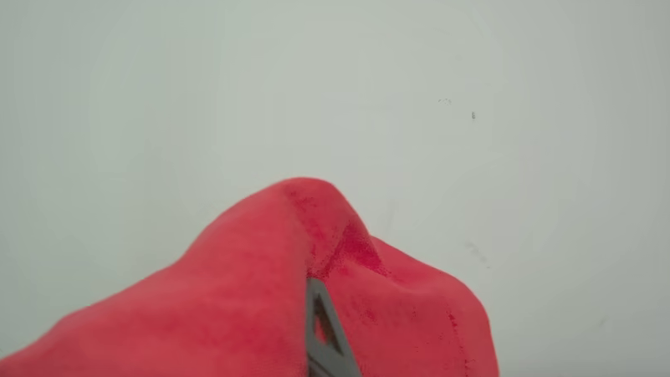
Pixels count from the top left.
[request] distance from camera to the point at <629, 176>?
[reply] The point at <629, 176> sits about 47.2 cm away.
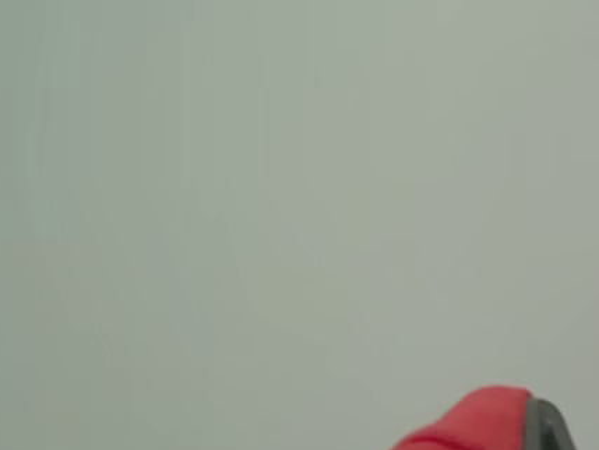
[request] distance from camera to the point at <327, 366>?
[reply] The point at <327, 366> sits about 59.1 cm away.
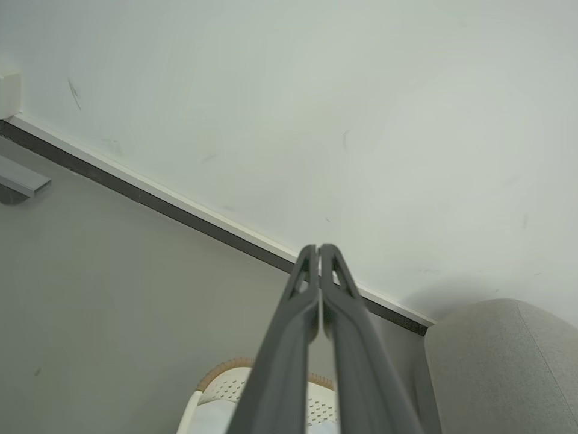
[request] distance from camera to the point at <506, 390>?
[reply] The point at <506, 390> sits about 44.1 cm away.
